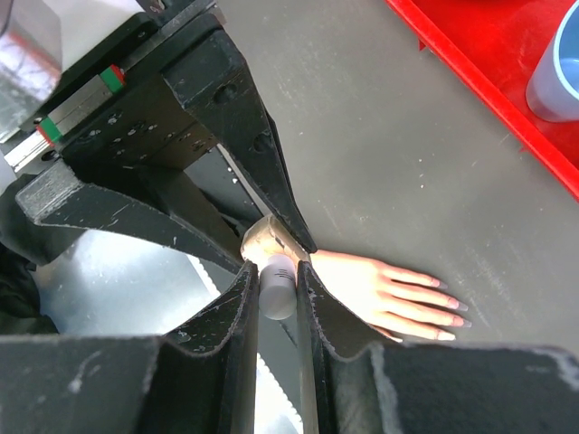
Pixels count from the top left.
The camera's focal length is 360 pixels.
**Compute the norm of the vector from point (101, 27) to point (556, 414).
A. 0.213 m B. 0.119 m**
B

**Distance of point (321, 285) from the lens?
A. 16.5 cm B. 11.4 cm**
B

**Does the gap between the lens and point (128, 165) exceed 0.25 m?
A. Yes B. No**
B

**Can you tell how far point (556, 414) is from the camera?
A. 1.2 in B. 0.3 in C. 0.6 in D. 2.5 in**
A

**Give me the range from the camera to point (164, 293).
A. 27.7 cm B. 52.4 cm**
B

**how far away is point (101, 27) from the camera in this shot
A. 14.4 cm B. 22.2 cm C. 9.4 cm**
C

